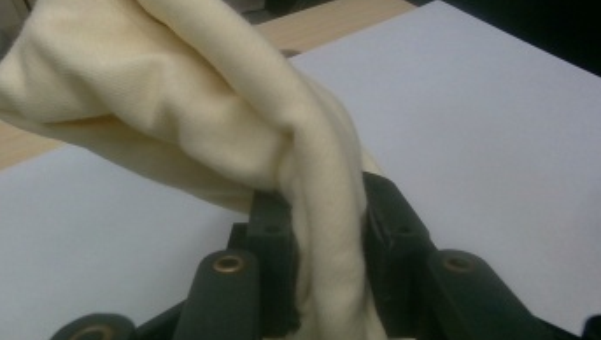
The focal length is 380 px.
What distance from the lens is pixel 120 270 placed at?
220 millimetres

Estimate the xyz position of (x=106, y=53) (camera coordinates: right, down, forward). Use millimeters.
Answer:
(-44, -26, 84)

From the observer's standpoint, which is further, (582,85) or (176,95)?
(582,85)

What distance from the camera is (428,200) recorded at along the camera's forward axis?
285 millimetres

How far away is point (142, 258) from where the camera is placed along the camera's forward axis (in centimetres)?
22.7

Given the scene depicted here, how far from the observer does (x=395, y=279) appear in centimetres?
7.7

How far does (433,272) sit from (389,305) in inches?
0.59

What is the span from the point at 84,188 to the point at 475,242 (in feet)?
0.89

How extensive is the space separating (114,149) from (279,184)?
0.05 m

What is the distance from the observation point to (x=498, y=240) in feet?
0.88

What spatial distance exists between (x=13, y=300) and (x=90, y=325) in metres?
0.20

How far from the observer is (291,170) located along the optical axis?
0.09 metres

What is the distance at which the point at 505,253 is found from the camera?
26.2 cm

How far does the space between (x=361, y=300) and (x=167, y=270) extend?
17.5 cm

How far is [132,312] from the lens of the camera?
20.5 centimetres

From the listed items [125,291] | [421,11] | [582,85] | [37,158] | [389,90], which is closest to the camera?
[125,291]

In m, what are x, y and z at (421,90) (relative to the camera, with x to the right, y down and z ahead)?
(0.118, -0.078, 0.380)

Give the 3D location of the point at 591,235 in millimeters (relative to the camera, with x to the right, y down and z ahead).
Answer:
(211, 48, 281)

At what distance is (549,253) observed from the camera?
0.874 ft

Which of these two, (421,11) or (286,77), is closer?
(286,77)

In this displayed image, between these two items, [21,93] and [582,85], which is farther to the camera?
[582,85]

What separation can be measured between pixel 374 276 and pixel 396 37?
413 mm

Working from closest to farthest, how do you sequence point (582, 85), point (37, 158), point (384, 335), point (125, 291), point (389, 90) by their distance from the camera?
point (384, 335) → point (125, 291) → point (37, 158) → point (389, 90) → point (582, 85)
